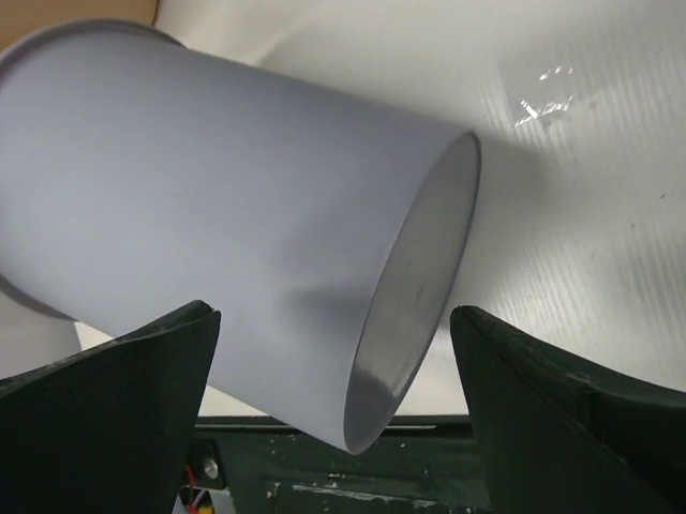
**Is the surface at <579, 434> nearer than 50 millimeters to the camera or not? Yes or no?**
No

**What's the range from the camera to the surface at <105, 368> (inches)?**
Approximately 3.2 inches

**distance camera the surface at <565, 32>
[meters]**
Approximately 0.263 meters

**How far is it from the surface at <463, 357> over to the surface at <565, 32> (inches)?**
Approximately 9.4 inches

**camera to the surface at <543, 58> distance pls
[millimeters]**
Approximately 272 millimeters

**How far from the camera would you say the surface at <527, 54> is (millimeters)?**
Approximately 277 millimeters

